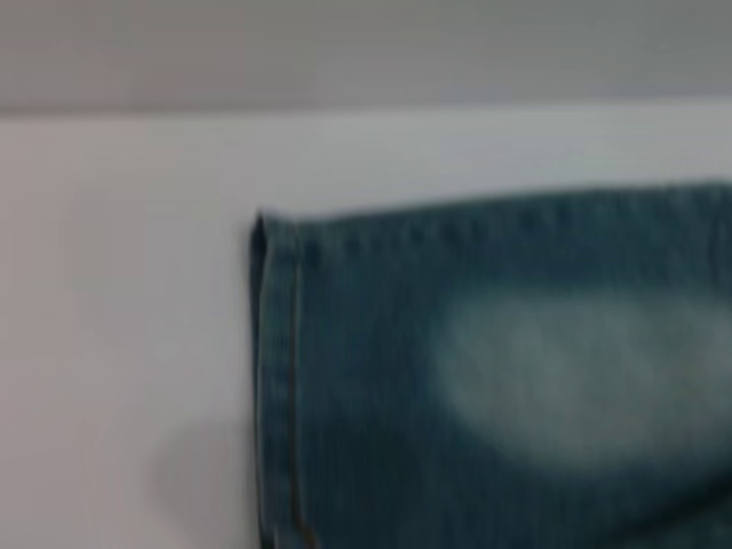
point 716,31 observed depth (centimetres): 41.5
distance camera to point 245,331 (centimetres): 32.6
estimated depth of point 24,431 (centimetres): 28.2
